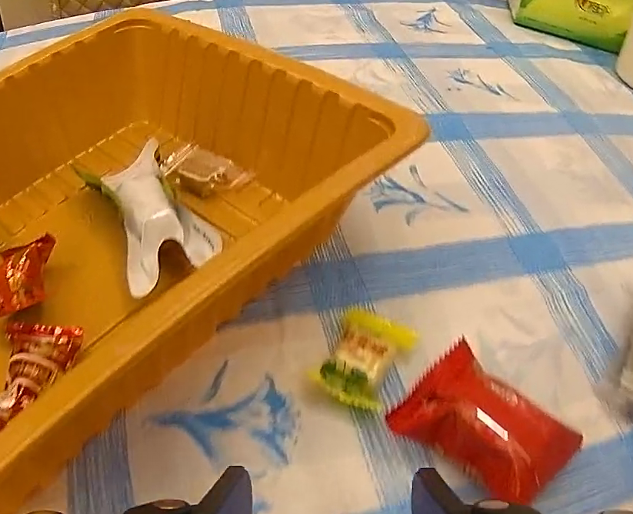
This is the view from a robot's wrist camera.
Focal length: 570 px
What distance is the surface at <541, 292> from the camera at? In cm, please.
That's 26.6cm.

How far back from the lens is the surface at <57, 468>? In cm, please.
The camera is 18.7cm from the surface at <57, 468>.

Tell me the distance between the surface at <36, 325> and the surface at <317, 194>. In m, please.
Around 0.126m, point to point.

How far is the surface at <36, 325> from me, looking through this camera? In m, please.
Somewhere near 0.217m.

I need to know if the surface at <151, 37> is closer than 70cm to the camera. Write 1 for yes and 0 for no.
1

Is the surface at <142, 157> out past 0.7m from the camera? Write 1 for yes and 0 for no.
0

